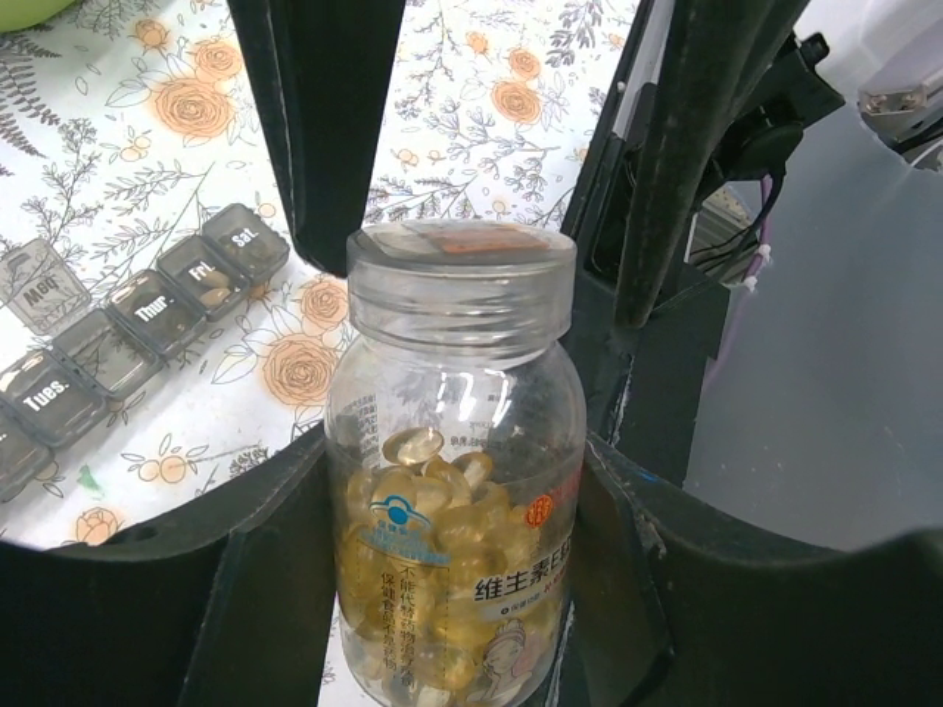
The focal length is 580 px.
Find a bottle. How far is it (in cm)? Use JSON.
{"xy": [457, 411], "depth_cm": 9.3}
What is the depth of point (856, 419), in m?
0.44
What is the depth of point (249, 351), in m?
0.30
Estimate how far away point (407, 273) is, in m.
0.09
